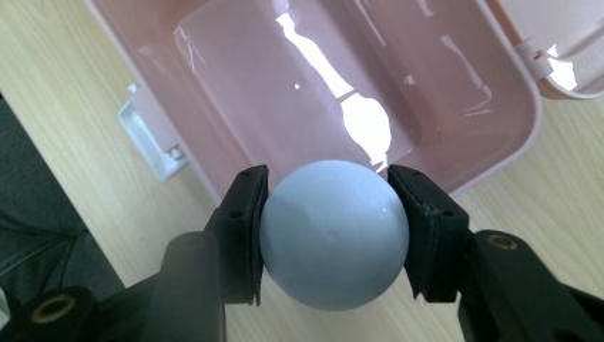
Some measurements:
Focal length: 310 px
[INFO] viewer distance to the pale blue ball at (332, 235): 8.0 cm
[INFO] point (331, 111) distance from viewpoint: 26.9 cm
